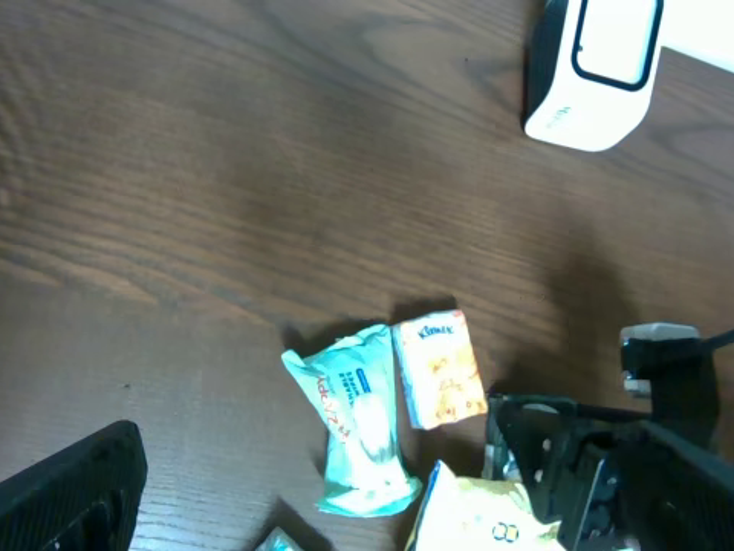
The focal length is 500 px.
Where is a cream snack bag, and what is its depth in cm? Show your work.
Position in the image: (439, 368)
Endpoints: (424, 317), (452, 422)
Span in the image = sqrt((452 - 424)^2 + (422 - 317)^2) = 109 px
Physical span ≈ 7.3 cm
Depth = focal length * physical span / span in the image = 500 * 7.3 / 109 = 33.5 cm
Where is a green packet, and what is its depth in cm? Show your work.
Position in the image: (344, 375)
Endpoints: (335, 343), (376, 515)
Span in the image = sqrt((376 - 335)^2 + (515 - 343)^2) = 177 px
Physical span ≈ 11.0 cm
Depth = focal length * physical span / span in the image = 500 * 11.0 / 177 = 31.1 cm
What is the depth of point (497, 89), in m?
0.434
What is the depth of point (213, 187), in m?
0.352
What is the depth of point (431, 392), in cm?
33.2
